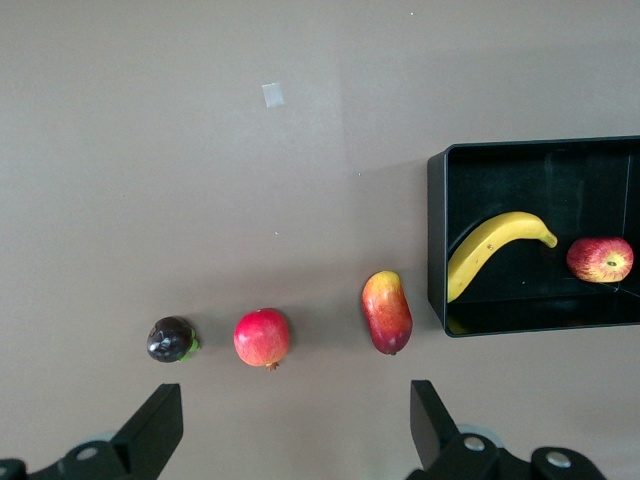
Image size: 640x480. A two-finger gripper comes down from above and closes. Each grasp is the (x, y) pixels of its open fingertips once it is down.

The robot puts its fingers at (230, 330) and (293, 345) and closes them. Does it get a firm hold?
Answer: Yes

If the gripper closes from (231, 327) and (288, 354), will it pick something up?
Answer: Yes

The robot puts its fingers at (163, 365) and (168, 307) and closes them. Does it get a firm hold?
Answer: Yes

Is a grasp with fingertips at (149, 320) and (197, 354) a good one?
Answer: Yes

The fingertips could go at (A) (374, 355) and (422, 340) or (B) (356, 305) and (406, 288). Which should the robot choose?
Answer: B

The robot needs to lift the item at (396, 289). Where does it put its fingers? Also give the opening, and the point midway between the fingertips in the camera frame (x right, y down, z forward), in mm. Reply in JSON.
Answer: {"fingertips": [[357, 306], [405, 289]], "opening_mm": 73, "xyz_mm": [84, 77, 554]}

